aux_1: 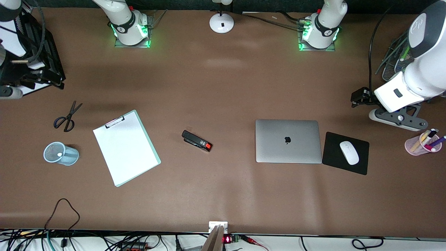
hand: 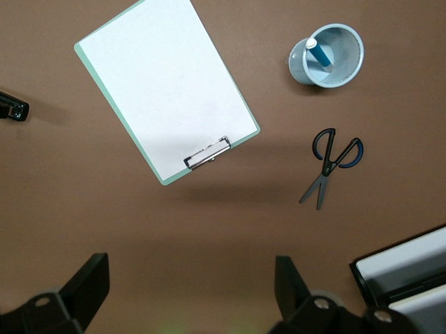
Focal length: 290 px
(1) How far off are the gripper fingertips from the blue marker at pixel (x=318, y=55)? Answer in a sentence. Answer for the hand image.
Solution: Measured from the fingertips, the blue marker at pixel (x=318, y=55) is 38.9 cm away.
